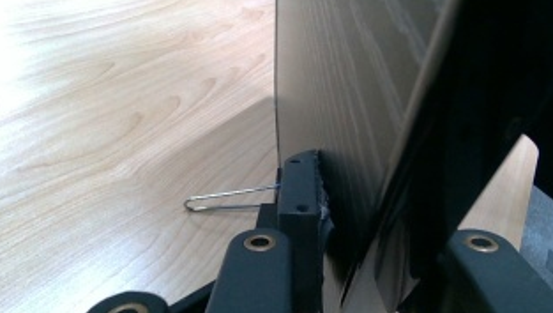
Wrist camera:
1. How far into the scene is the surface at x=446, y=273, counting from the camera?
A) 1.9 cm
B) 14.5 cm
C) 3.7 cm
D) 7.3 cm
D
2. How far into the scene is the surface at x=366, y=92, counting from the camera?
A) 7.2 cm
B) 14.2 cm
A
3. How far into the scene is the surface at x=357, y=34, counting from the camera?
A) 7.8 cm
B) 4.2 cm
A
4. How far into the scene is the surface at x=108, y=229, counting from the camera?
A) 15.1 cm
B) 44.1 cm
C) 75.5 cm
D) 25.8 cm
D
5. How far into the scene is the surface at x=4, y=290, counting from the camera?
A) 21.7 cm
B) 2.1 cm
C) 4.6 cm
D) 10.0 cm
A
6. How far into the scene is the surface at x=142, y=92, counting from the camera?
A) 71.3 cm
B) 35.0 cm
B
